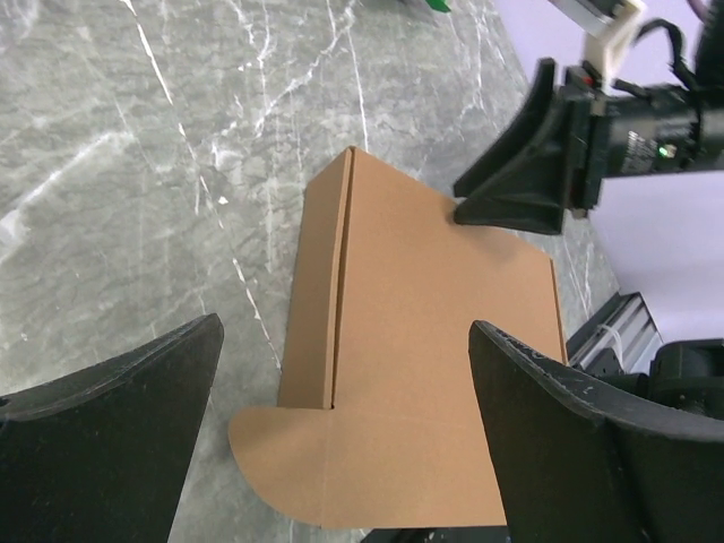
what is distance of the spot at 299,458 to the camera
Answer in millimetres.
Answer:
Roughly 228 millimetres.
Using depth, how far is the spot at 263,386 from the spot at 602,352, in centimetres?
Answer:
The distance is about 48.7 centimetres.
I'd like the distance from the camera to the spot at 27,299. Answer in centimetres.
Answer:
The camera is 22.7 centimetres from the spot at 27,299.
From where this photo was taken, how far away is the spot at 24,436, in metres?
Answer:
It's roughly 0.064 metres from the lens.
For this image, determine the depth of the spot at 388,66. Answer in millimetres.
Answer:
The camera is 481 millimetres from the spot at 388,66.
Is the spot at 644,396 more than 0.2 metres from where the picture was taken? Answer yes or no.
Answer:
yes
